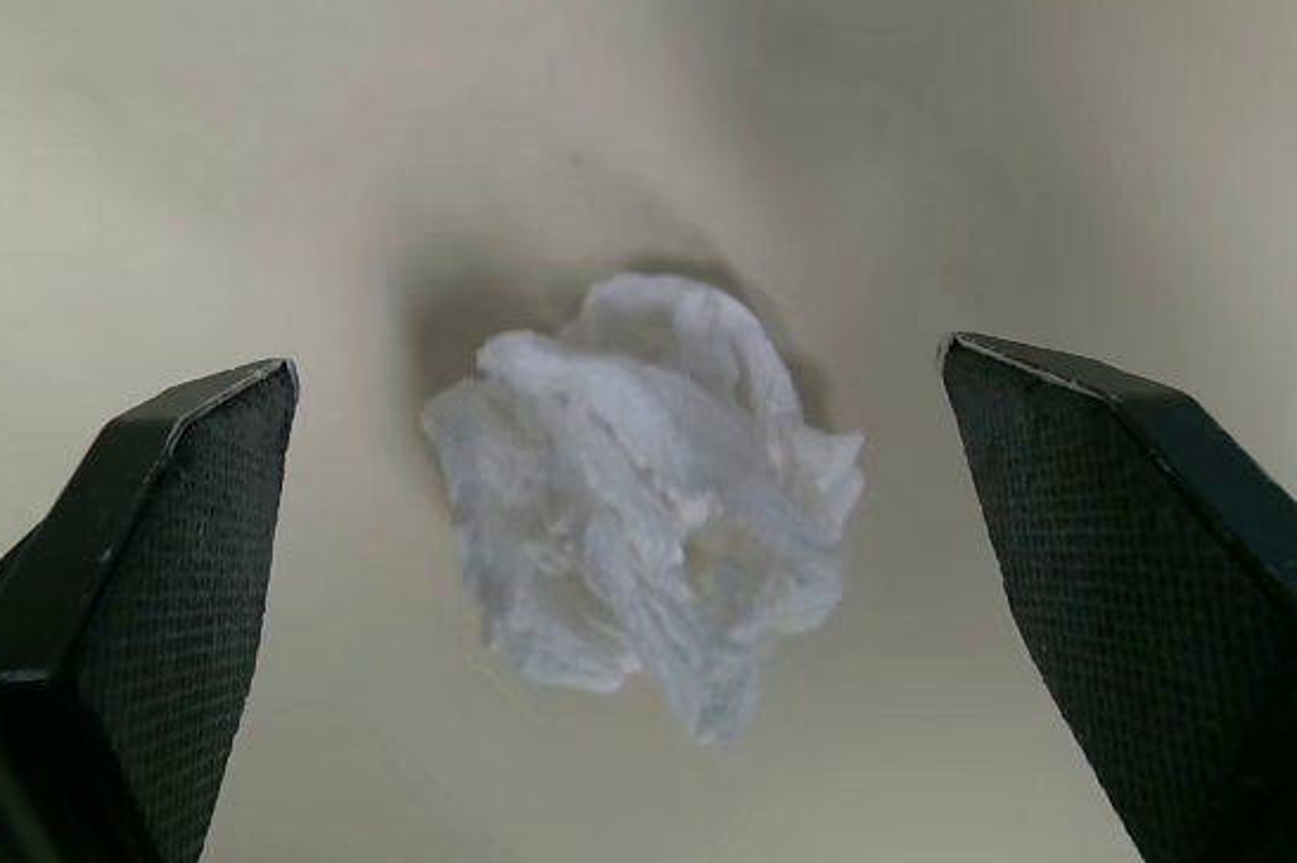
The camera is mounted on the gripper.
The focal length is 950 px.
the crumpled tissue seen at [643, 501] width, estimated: 0.055 m
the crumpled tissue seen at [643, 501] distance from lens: 0.119 m
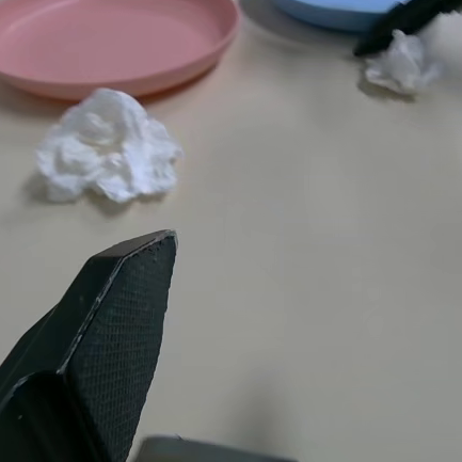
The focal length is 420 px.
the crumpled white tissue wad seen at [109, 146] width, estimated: 0.071 m
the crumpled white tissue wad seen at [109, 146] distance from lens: 0.225 m
